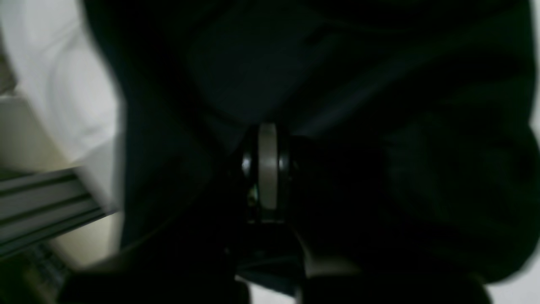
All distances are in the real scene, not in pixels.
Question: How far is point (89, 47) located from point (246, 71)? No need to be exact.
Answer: 8 inches

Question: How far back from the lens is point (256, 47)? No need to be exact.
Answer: 9 inches

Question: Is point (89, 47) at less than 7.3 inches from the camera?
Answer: no

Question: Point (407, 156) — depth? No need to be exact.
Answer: 8 inches

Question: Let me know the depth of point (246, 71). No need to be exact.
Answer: 9 inches

